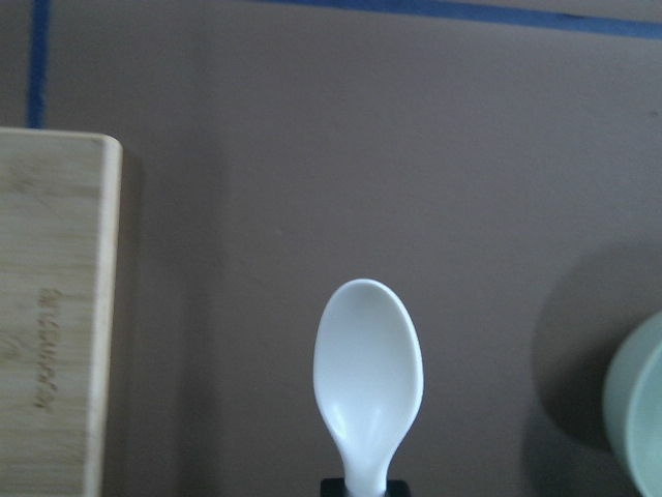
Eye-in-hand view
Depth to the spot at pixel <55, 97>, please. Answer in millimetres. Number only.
269
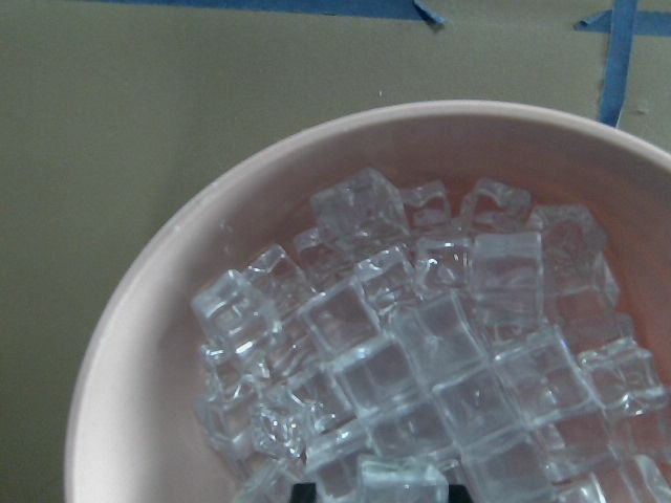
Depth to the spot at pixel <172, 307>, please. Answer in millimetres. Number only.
147
